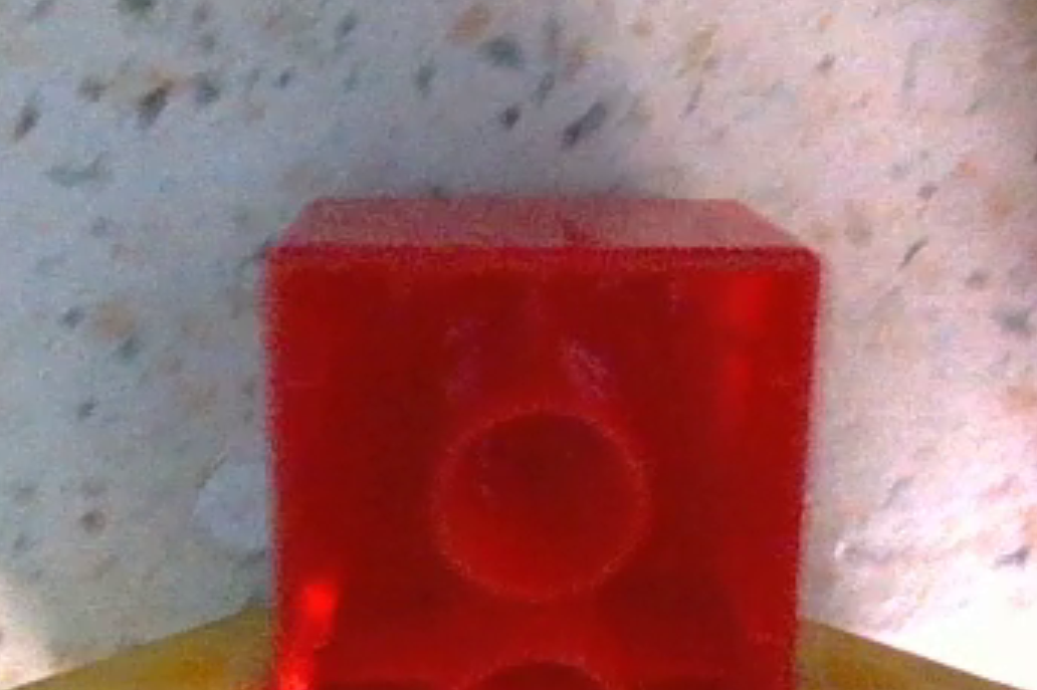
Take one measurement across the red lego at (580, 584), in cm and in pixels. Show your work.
Real size ≈ 3.2 cm
Edges: (281, 584), (794, 584)
Apparent size = 794 - 281 = 513 px
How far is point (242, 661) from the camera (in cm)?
8.0
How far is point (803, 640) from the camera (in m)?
0.083
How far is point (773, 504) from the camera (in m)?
0.072
